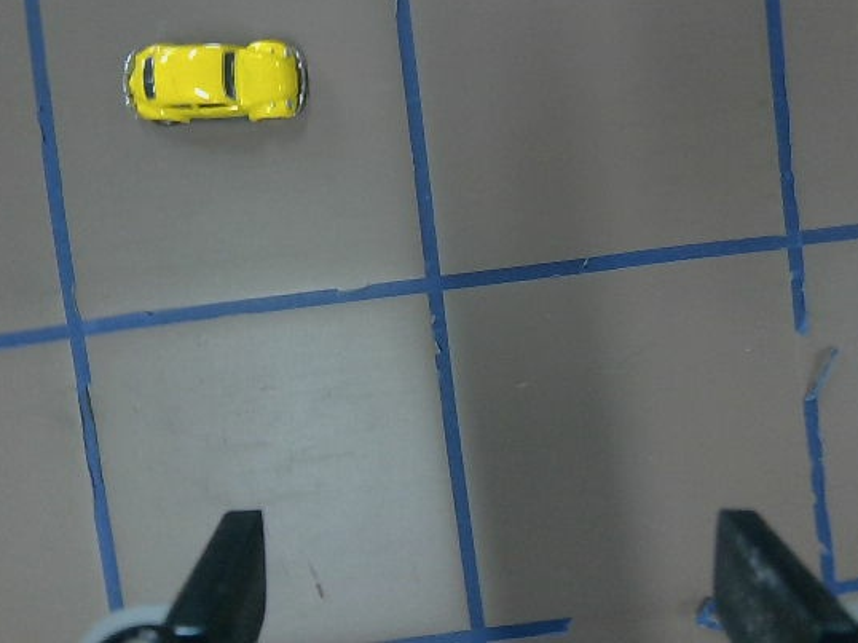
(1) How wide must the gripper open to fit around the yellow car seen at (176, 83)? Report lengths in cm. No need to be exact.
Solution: 4
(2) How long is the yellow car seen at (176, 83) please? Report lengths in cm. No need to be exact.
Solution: 11
